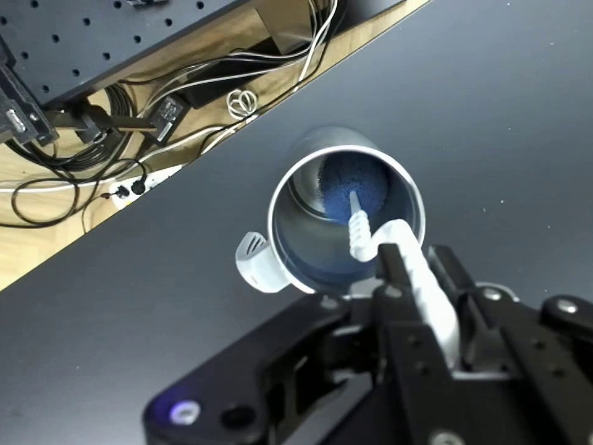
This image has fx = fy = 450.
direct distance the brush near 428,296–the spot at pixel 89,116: 43.3 cm
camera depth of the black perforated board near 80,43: 39.6 cm
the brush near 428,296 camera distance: 13.3 cm
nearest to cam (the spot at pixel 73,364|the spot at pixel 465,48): the spot at pixel 465,48
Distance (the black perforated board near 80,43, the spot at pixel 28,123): 7.9 cm
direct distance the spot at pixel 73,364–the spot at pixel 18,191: 92.4 cm
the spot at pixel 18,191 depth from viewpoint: 127.4 cm
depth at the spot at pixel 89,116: 46.8 cm
